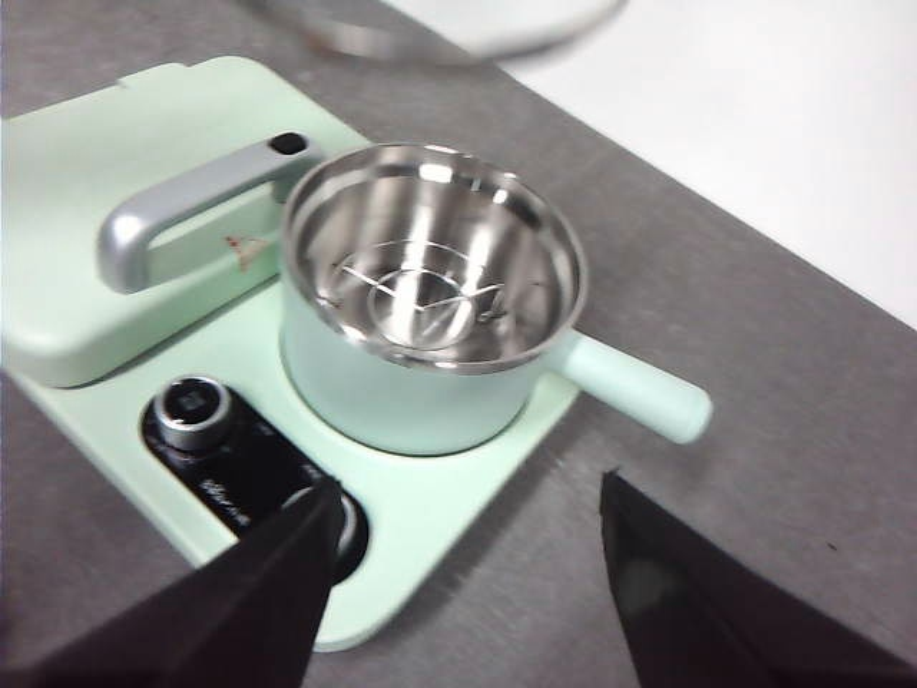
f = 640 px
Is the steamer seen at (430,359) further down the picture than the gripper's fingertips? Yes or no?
No
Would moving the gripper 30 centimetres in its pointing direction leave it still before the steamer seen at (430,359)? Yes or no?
No
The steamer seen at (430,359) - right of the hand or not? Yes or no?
No
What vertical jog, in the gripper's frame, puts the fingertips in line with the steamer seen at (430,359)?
Down: 3.7 centimetres
